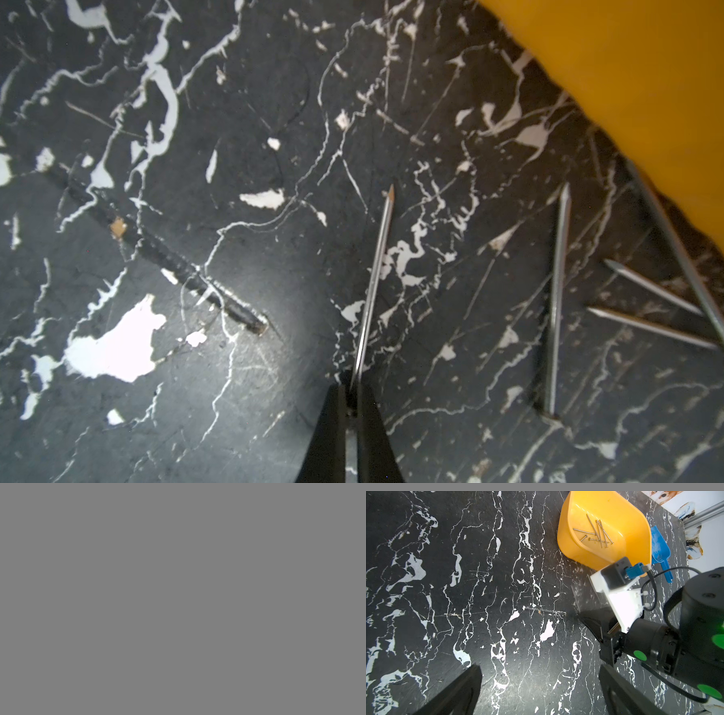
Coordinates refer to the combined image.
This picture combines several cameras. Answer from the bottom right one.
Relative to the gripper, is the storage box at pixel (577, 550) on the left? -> nope
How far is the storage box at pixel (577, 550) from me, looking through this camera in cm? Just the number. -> 24.4
